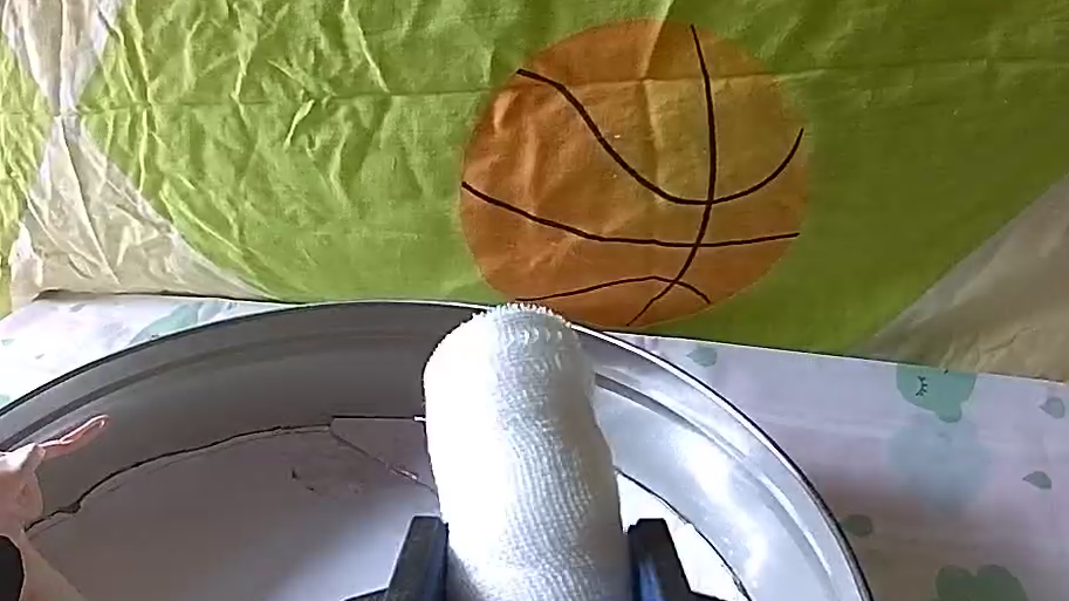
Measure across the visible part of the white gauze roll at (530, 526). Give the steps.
Physical span ≈ 2.8 cm
Edge pixels: (448, 534), (620, 518)
Apparent span = √((620 − 448)² + (534 − 518)²) = 173 px
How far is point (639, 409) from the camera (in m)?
0.218
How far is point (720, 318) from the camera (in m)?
0.329
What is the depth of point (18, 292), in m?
0.448
